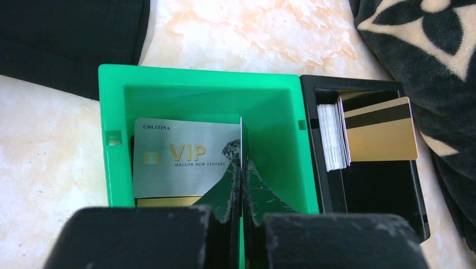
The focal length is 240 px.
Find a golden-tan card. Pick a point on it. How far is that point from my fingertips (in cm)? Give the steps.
Where the fingertips would meet: pixel (241, 165), depth ≈ 14.9 cm
Golden-tan card: pixel (380, 128), depth ≈ 22.5 cm
Ahead = object depth - fingertip depth = 22.5 - 14.9 = 7.6 cm
Right of the fingertips ≈ 13.0 cm
Down from the fingertips ≈ -2.5 cm
Straight-line distance = sqrt(ahead^2 + right^2 + down^2) = sqrt(7.6^2 + 13.0^2 + (-2.5)^2) = 15.3 cm
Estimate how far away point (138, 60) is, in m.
0.191
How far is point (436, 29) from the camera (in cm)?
24.8
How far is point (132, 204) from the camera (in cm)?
11.4
